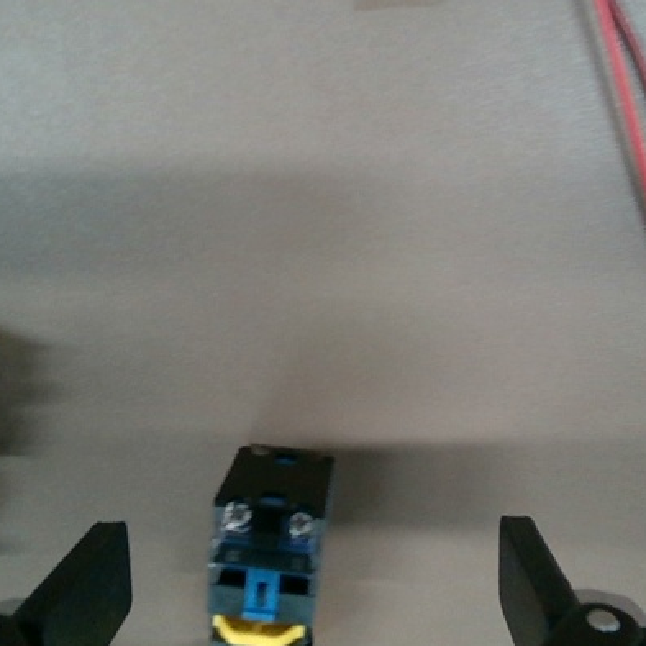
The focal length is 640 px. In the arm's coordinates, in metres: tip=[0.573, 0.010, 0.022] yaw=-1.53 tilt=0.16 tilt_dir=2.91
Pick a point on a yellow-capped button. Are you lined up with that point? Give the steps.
Yellow-capped button: at (268, 541)
Spot straight below the gripper: (317, 534)
Error right in the picture ≈ -0.013 m
Error up in the picture ≈ -0.002 m
Picture right, in the arm's axes = (cos(yaw), sin(yaw)) = (cos(-1.53), sin(-1.53)) = (0.041, -0.999)
Picture up, in the arm's axes = (-sin(yaw), cos(yaw)) = (0.999, 0.041)
Move = error right · picture right + error up · picture up = -0.013 · (0.041, -0.999) + (-0.002) · (0.999, 0.041) = (-0.003, 0.013) m
Goal = tip + move = (0.573, 0.010) + (-0.003, 0.013) = (0.570, 0.023) m
Distance to move = √((-0.003)² + 0.013²) = 0.013 m
Lined up (within 0.02 m)? 0.013 < 0.02, so yes
